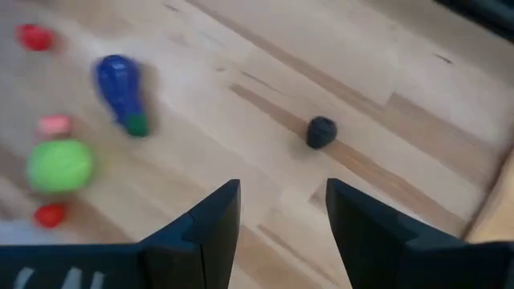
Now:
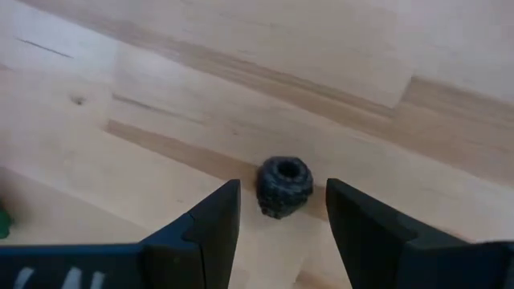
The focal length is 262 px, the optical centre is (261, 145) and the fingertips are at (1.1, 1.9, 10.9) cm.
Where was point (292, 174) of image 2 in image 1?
[329, 123]
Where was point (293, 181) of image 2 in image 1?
[329, 126]
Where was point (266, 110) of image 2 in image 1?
[317, 93]
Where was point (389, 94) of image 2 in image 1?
[382, 99]
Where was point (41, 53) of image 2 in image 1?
[203, 38]
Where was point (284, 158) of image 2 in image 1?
[325, 118]
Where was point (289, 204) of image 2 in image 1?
[324, 140]
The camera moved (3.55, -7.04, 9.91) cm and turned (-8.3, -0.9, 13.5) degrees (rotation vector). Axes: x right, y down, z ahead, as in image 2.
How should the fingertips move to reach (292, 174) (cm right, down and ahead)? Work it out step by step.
In image 1: (329, 123)
Lens distortion: small
With the camera's turn undone = (329, 123) rotated by (8.3, 0.9, -13.5) degrees = (324, 68)
Parallax in y = 68 - 174 = -106 px
Pixels from centre = 68 - 145 = -77 px
Depth = (focal length * move down - pixels from centre * move ahead) / parallax = (262 * (-7.04) - (-77) * 9.91) / (-106) = (-1844.48 - (-763.07)) / (-106) = -1081.41 / (-106) = 10.2 cm
Right of the camera = (x - centre x) * depth / focal length = (292 - 261) * 10.2 / 262 = 1.2 cm
Down from the camera = (y - centre y) * depth / focal length = (174 - 145) * 10.2 / 262 = 1.1 cm
Offset = (right, down, depth) - fingertips = (1.2, 1.1, 10.2) - (1.1, 1.9, 10.9) = (0.1, -0.8, -0.7) cm
Between the fingers? yes
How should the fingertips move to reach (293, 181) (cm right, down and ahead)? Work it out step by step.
In image 1: (329, 126)
Lens distortion: small
With the camera's turn undone = (329, 126) rotated by (8.3, 0.9, -13.5) degrees = (324, 71)
Parallax in y = 71 - 181 = -110 px
Pixels from centre = 71 - 145 = -74 px
Depth = (focal length * move down - pixels from centre * move ahead) / parallax = (262 * (-7.04) - (-74) * 9.91) / (-110) = (-1844.48 - (-733.34)) / (-110) = -1111.14 / (-110) = 10.1 cm
Right of the camera = (x - centre x) * depth / focal length = (293 - 261) * 10.1 / 262 = 1.2 cm
Down from the camera = (y - centre y) * depth / focal length = (181 - 145) * 10.1 / 262 = 1.4 cm
Offset = (right, down, depth) - fingertips = (1.2, 1.4, 10.1) - (1.1, 1.9, 10.9) = (0.1, -0.5, -0.8) cm
Between the fingers? yes
